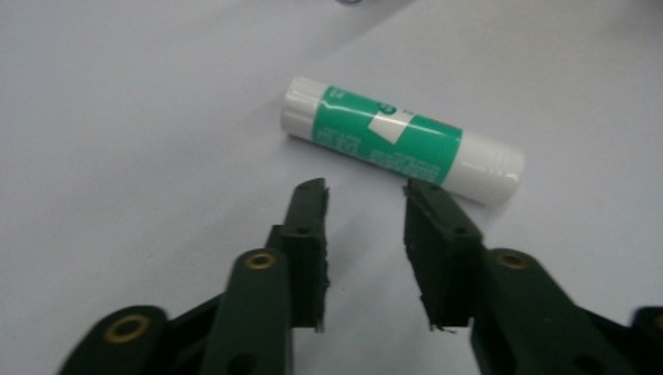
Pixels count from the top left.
How long is the glue stick near (402, 141) in actual size? Reply in plain English.
Answer: Measured along its longest side, the glue stick near (402, 141) is about 98 mm.
Do you know how wide the glue stick near (402, 141) is? Reply in plain English.
Answer: Edge to edge, the glue stick near (402, 141) spans 25 mm.
